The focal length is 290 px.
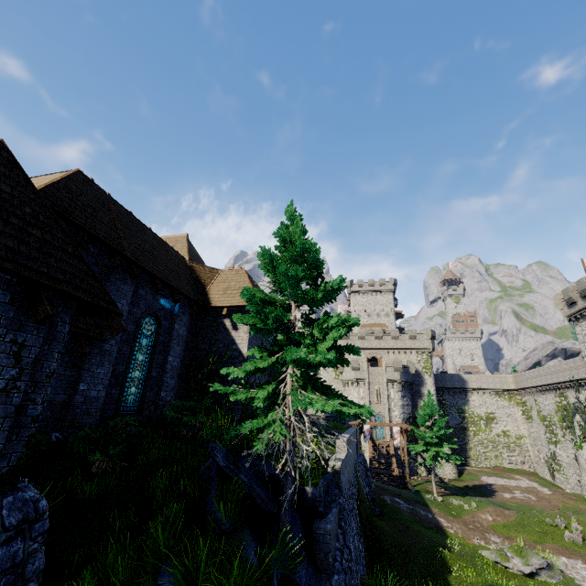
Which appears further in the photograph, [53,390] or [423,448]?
[423,448]

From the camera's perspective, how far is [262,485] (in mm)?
7547

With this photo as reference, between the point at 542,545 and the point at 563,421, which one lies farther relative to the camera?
the point at 563,421

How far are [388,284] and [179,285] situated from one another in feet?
204

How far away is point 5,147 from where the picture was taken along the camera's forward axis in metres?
6.21

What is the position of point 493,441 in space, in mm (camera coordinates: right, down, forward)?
(35400, 26327, 51844)

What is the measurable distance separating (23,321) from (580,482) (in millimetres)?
56275

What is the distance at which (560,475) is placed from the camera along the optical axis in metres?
42.4

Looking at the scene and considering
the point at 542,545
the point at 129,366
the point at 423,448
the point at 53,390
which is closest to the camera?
the point at 53,390

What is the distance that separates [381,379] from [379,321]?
65.8ft

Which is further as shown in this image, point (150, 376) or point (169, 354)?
point (169, 354)

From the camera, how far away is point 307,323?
9117mm

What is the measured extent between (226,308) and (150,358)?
4.34 m

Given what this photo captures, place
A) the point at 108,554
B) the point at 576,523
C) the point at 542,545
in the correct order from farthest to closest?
the point at 576,523, the point at 542,545, the point at 108,554

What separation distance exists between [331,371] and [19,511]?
53108 millimetres

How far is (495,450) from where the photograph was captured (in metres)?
51.1

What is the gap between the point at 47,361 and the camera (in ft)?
17.7

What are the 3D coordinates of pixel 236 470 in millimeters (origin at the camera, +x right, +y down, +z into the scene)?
(-1402, 4410, 7293)

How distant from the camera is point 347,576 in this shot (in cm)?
819

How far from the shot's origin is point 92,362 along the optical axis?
30.8 ft

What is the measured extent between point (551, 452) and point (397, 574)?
4498 cm

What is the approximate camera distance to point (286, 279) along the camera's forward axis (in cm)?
848

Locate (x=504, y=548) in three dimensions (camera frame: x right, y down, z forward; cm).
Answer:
(1532, 1857, 2127)
